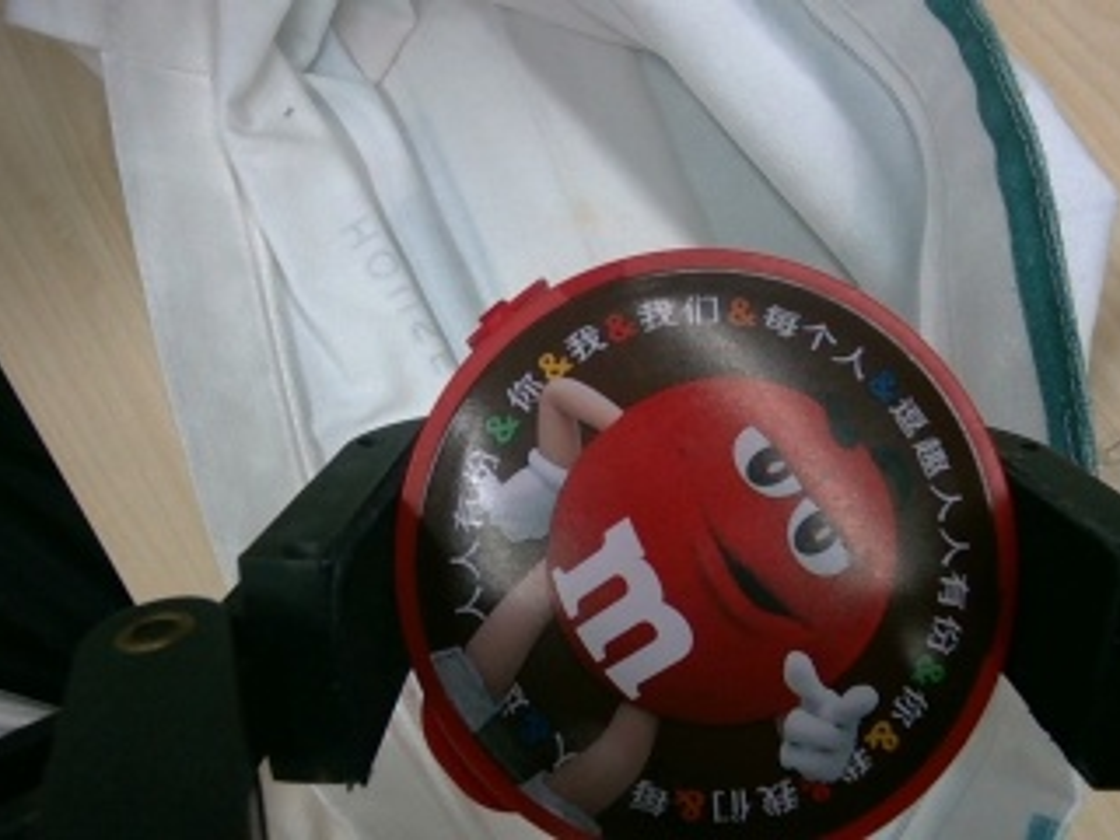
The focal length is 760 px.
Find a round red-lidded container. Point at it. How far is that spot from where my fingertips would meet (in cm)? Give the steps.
Where the fingertips would meet: pixel (678, 463), depth ≈ 11.2 cm
Round red-lidded container: pixel (708, 540), depth ≈ 6.6 cm
Ahead = object depth − fingertip depth = 6.6 − 11.2 = -4.6 cm
Right of the fingertips ≈ -0.1 cm
Down from the fingertips ≈ 0.4 cm
Distance = √(ahead² + right² + down²) = √((-4.6)² + (-0.1)² + 0.4²) = 4.6 cm
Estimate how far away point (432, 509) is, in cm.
6.9
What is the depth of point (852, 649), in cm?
6.5
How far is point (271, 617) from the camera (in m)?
0.06
